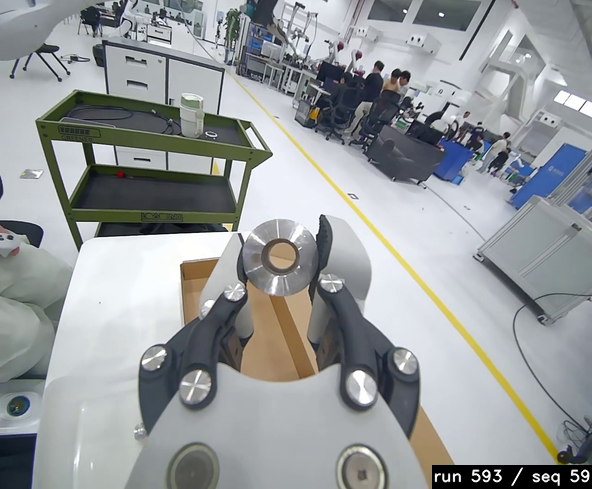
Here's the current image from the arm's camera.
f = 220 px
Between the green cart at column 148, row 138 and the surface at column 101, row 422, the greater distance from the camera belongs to the green cart at column 148, row 138.
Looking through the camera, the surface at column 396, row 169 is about 132.2 inches away.
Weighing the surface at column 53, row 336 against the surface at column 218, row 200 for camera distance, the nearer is the surface at column 53, row 336.
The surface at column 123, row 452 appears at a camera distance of 12.3 inches.
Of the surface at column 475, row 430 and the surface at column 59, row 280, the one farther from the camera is the surface at column 475, row 430.
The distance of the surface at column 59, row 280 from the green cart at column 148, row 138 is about 19.3 inches.
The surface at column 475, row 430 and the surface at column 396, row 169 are 124.6 inches apart.
